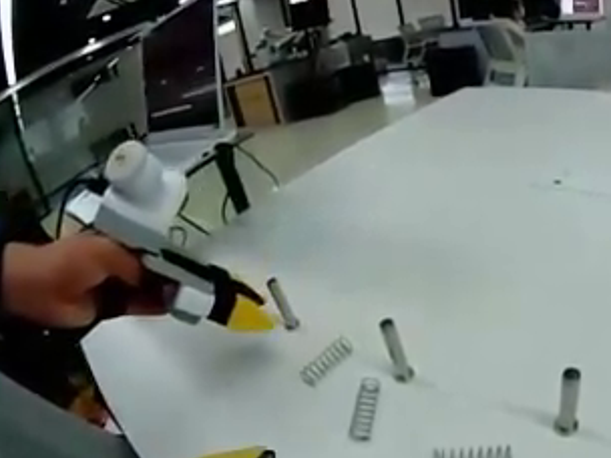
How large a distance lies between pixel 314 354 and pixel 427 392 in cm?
12.1

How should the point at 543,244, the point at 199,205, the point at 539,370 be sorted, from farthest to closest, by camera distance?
the point at 199,205 → the point at 543,244 → the point at 539,370

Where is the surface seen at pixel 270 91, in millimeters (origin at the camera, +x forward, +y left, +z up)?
(5258, 524, 1733)

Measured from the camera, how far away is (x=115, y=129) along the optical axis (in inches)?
220.16

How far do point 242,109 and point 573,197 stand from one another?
551.1 centimetres

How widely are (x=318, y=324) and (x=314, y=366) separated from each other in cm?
6.1

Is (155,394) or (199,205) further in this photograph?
(199,205)

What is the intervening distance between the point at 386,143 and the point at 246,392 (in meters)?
0.643

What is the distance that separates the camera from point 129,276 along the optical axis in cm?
32.2

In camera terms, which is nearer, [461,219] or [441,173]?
[461,219]

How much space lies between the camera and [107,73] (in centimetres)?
552.1

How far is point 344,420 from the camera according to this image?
0.305 metres

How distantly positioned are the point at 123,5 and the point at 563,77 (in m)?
6.395

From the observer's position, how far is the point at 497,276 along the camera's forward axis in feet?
1.272

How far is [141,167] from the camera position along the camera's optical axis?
1.012 ft

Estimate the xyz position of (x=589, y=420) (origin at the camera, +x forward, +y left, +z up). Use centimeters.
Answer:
(21.7, -18.4, -13.0)

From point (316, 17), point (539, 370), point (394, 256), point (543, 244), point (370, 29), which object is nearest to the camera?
point (539, 370)

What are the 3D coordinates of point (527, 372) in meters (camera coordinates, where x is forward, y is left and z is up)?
(0.276, -0.164, -0.109)

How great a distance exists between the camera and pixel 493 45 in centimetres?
247.3

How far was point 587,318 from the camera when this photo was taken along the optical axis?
0.295 metres

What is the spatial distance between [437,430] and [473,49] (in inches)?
183.79

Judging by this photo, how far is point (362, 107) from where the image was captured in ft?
16.510

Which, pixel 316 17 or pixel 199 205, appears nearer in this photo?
pixel 199 205
